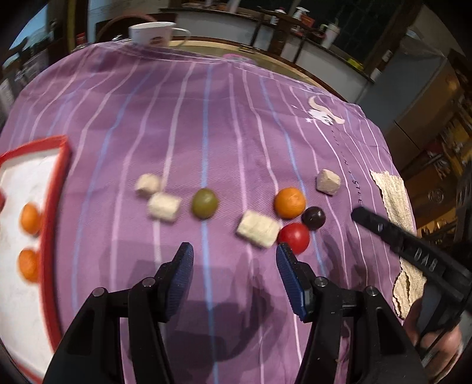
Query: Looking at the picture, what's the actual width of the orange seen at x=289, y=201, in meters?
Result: 0.035 m or so.
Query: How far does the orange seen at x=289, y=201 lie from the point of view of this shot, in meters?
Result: Depth: 0.180 m.
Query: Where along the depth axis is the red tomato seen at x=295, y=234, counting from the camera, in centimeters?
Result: The red tomato seen at x=295, y=234 sits about 16.3 cm away.
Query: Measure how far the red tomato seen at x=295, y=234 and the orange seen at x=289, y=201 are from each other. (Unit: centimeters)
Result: Roughly 3.5 cm.
